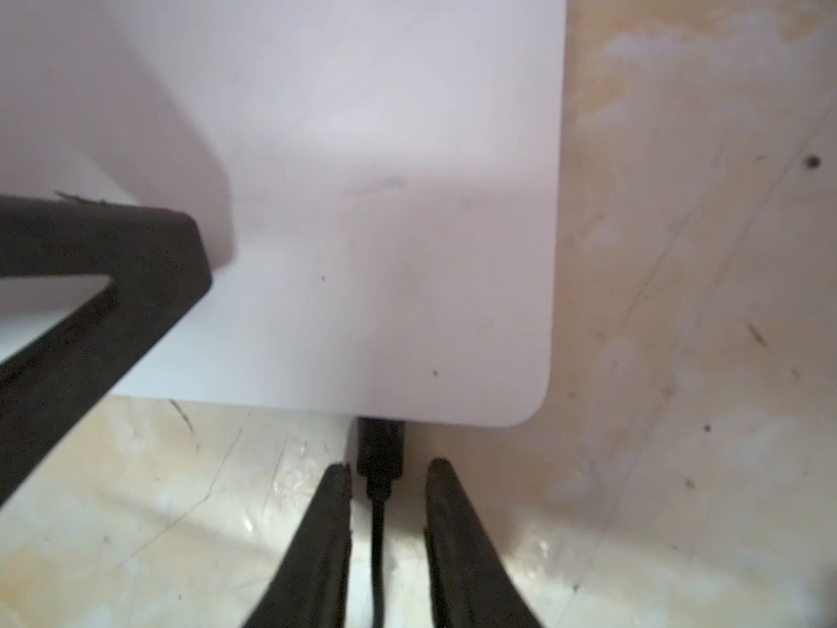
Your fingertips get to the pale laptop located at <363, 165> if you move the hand 0.5 cm left, 6.9 cm up and 1.9 cm forward.
